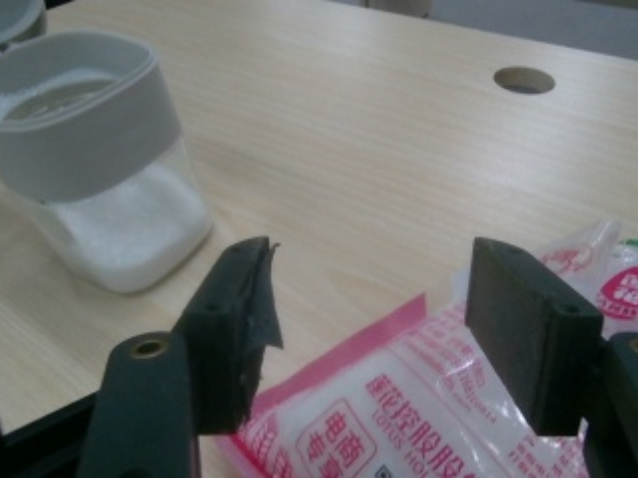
which nearer the bag near 465,419 or the jar near 78,158 ... bag
the point at 481,375 distance to camera (millimetres) ... 137
d(the bag near 465,419, the jar near 78,158) (millimetres) ... 164
the point at 146,94 or the point at 38,325 nearer camera ... point at 146,94
the point at 212,102 depth (from camera) (millimetres) ... 363
the point at 323,210 camera depth (millimetres) ... 264
sensor-to-point at 58,46 distance (millimetres) ... 202
the point at 401,451 z-depth (millimetres) ... 122
